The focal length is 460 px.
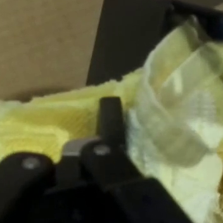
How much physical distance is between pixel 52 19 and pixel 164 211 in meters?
0.200

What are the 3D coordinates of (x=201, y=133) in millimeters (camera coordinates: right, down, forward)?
(33, 8, 172)

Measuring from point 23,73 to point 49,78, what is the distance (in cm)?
1.6

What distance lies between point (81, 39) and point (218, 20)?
4.25 inches

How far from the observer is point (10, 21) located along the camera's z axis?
269 millimetres

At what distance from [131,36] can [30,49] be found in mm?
81

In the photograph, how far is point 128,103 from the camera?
16.5cm

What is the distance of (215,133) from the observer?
0.177 meters

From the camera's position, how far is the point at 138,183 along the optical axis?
104 millimetres

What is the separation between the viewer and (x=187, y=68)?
0.174 meters

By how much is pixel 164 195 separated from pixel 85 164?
28 millimetres

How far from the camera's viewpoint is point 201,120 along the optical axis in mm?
174

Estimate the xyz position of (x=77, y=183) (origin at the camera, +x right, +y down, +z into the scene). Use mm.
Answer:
(-9, 18, 120)

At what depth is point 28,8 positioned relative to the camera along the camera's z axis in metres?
0.269

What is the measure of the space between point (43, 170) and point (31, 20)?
17.3cm

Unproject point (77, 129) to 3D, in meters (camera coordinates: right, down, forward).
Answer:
(-0.012, 0.006, 0.169)

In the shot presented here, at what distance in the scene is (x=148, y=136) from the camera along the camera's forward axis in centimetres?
15.8

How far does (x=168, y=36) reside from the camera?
0.573 ft
